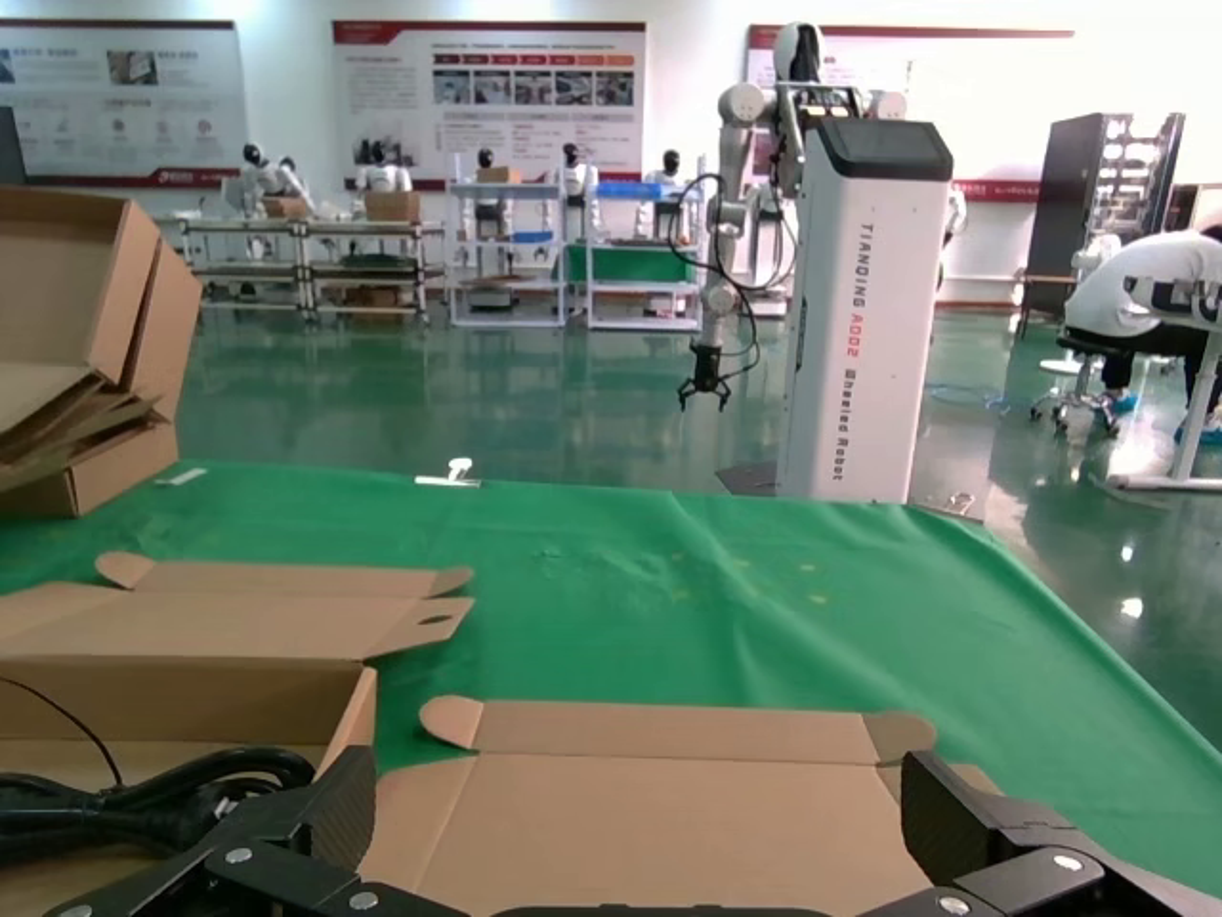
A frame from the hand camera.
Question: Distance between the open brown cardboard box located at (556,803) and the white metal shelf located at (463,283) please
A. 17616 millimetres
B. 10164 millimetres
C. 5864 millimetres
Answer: C

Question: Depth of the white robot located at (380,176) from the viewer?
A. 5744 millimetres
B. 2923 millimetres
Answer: A

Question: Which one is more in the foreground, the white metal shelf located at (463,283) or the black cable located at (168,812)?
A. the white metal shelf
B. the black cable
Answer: B

